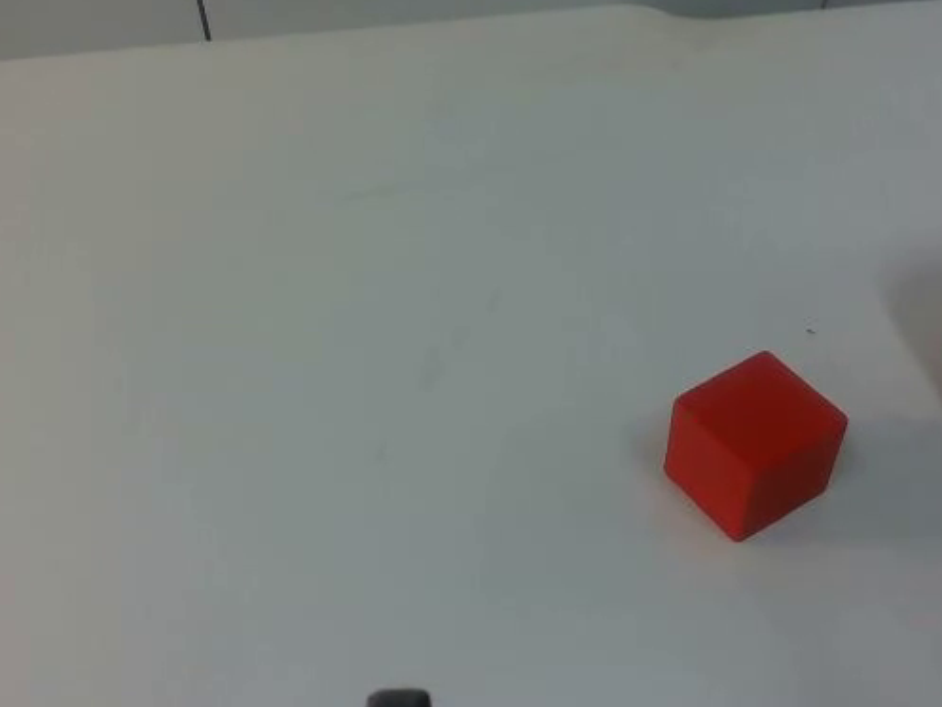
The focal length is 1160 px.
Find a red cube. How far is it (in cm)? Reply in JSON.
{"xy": [755, 436], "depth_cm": 45.2}
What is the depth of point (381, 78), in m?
0.709
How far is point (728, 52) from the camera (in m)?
0.714
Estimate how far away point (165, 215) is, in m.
0.631
